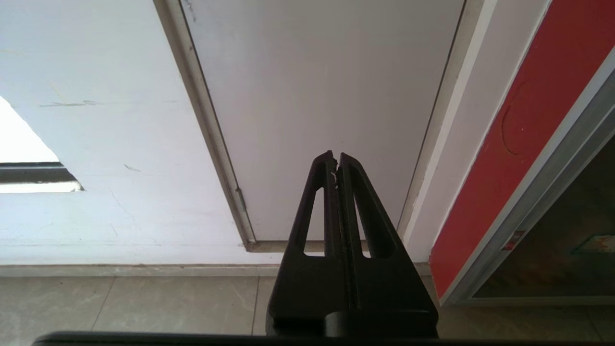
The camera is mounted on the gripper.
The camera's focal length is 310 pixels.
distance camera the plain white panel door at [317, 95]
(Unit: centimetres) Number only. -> 69.2
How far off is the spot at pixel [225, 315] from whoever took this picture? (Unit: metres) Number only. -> 1.161
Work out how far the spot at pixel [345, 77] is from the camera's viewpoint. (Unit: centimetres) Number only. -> 66.0
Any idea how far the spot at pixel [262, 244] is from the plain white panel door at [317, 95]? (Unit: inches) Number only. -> 25.4
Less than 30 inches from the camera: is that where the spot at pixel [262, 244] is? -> No
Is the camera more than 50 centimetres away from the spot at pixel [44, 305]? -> Yes
